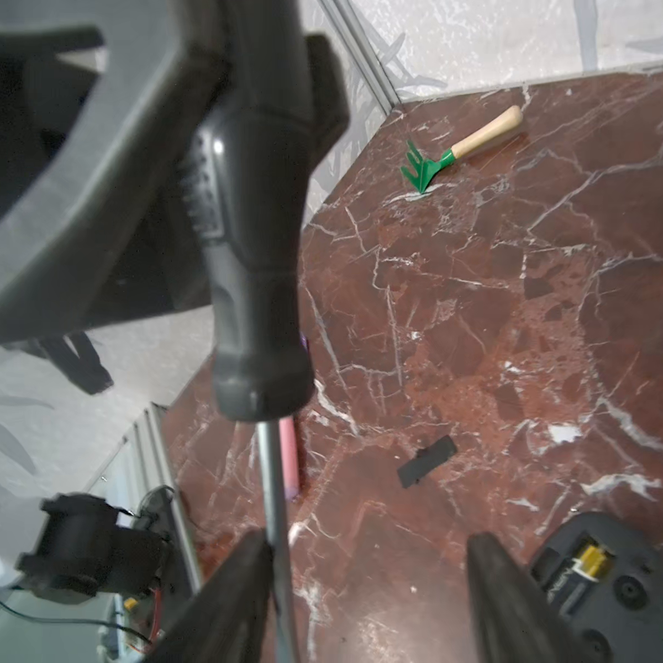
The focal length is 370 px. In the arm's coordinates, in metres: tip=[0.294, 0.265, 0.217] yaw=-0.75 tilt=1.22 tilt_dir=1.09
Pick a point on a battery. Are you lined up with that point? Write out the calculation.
Battery: pixel (573, 578)
Where the gripper would land if lowered vertically: (563, 608)
Gap right in the picture ≈ 0.019 m
Gap up in the picture ≈ 0.009 m
Picture right, in the arm's axes = (cos(yaw), sin(yaw)) = (cos(-0.75), sin(-0.75)) = (0.732, -0.682)
Picture up, in the arm's axes = (-sin(yaw), cos(yaw)) = (0.682, 0.732)
Move = gap right * picture right + gap up * picture up = 0.019 * (0.732, -0.682) + 0.009 * (0.682, 0.732) = (0.020, -0.006) m
Target = tip + move = (0.294, 0.265) + (0.020, -0.006) = (0.314, 0.259) m
Length of the move = sqrt(0.020^2 + (-0.006)^2) = 0.021 m
Lined up (within 0.02 m)? 0.021 >= 0.02, so no
